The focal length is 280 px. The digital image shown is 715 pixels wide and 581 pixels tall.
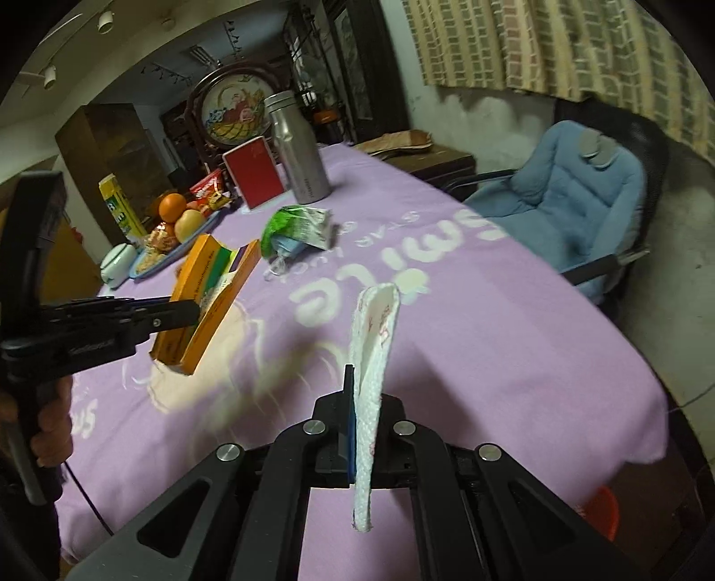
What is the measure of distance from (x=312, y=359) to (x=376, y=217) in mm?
217

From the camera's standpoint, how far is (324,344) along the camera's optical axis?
23.0 cm

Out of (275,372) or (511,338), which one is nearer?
(511,338)

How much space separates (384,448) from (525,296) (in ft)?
0.600

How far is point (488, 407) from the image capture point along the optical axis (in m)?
0.150

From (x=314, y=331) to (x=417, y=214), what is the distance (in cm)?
19.2

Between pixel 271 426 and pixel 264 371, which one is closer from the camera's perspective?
pixel 271 426

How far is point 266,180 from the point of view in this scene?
0.527 meters

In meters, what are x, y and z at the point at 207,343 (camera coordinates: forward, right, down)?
(0.179, -0.111, 0.028)

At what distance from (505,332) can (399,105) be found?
5.984ft

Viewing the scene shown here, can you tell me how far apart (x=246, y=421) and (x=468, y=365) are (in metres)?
0.175

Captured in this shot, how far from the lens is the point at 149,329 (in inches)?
5.20

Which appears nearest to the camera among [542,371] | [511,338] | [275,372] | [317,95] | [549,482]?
[549,482]

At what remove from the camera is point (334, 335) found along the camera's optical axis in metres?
0.234

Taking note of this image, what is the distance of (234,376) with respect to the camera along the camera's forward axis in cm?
23.1

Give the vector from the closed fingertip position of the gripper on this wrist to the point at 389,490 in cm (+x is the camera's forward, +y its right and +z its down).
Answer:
(0.3, 1.6, 7.1)

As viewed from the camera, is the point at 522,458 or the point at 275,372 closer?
the point at 522,458

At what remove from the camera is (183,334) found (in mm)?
172

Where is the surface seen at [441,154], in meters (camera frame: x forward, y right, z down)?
(1.224, 0.429, -0.776)

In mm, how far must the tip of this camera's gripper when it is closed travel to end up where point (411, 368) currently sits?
72

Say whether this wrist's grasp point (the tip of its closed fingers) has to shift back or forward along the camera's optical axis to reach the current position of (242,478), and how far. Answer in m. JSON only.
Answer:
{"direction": "back", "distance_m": 0.068}

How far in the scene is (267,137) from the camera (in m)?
0.569

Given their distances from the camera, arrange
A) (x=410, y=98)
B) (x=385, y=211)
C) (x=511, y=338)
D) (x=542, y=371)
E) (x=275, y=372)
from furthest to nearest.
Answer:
1. (x=410, y=98)
2. (x=385, y=211)
3. (x=275, y=372)
4. (x=511, y=338)
5. (x=542, y=371)

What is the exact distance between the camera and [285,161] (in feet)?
1.368

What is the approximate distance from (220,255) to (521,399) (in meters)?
0.235

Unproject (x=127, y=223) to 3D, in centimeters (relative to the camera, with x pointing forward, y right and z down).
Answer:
(56.2, -66.9, -23.5)

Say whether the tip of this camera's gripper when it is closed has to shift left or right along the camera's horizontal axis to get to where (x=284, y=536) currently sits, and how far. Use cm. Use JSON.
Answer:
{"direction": "left", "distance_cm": 1.6}
